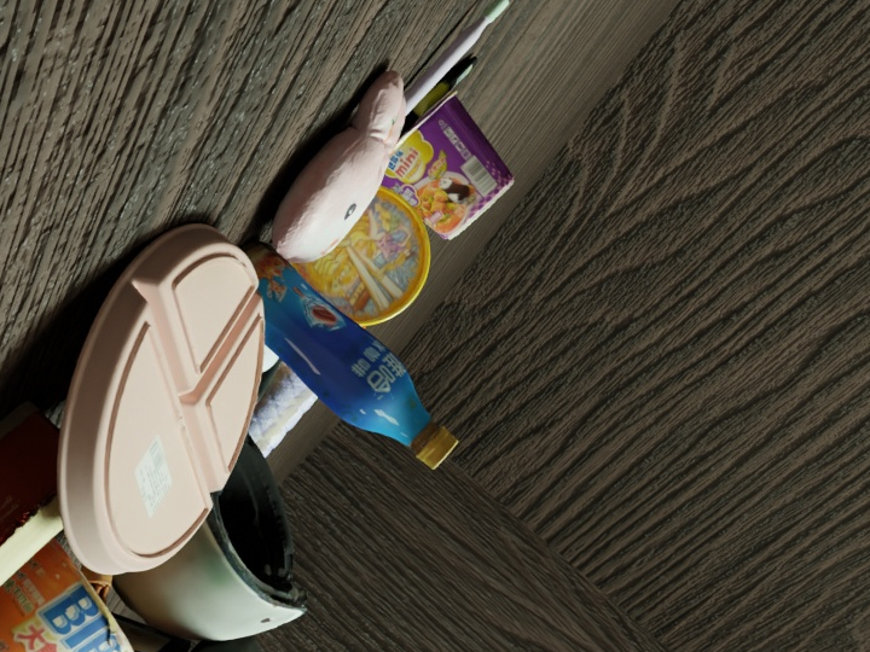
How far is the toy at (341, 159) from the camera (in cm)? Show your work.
Edge pixels: (404, 85), (277, 254)
True size ≈ 15.8 cm
Size in pixels = √((404 - 277)² + (254 - 85)²) = 211 px
Focal length ≈ 1110 px
Distance = focal length · true size / size in pixels = 1110 · 15.8 / 211 = 83.1 cm
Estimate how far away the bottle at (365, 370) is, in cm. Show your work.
Edge pixels: (250, 255), (458, 440)
True size ≈ 21.2 cm
Size in pixels = √((458 - 250)² + (440 - 255)²) = 278 px
Distance = focal length · true size / size in pixels = 1110 · 21.2 / 278 = 84.6 cm
